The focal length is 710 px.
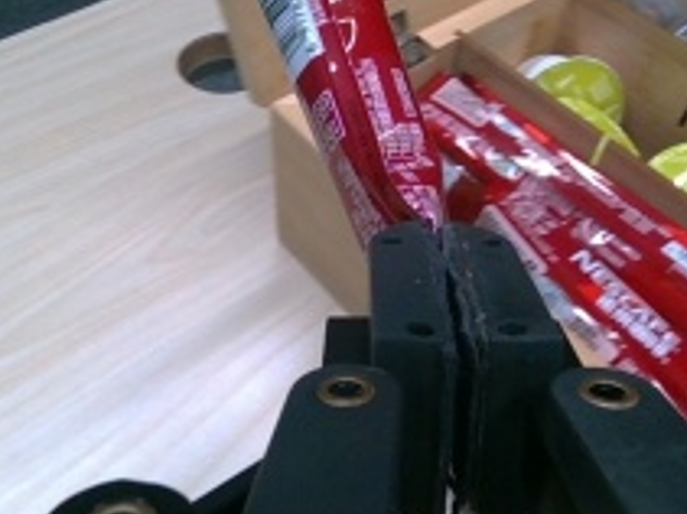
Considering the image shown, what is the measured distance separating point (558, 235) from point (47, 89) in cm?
26.4

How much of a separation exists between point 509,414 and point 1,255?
0.866ft

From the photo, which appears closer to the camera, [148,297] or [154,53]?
[148,297]

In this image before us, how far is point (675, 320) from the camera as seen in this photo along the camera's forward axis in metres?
0.201

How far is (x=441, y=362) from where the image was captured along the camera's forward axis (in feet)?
0.256

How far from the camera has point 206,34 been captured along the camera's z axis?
1.252 ft

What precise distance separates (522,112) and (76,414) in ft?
0.629

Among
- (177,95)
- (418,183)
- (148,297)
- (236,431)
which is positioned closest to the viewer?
(418,183)

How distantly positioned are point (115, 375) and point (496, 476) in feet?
0.674

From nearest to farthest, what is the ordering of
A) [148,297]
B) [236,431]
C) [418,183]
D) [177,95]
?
[418,183], [236,431], [148,297], [177,95]

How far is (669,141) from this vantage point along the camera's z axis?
0.291 meters

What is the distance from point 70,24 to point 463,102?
0.243m

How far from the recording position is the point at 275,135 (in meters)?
0.248

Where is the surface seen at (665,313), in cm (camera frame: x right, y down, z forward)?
(9.5, 1.7, 20.3)

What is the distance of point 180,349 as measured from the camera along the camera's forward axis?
0.267m

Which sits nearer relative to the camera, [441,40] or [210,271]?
[441,40]

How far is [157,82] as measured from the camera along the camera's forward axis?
0.357 meters

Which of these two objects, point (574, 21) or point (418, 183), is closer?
point (418, 183)

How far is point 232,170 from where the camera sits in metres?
0.323

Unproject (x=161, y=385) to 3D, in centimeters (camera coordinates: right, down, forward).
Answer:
(-6.5, 4.6, 25.7)

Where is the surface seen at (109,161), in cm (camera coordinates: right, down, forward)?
(-10.6, -4.4, 32.4)

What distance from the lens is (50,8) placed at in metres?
1.422
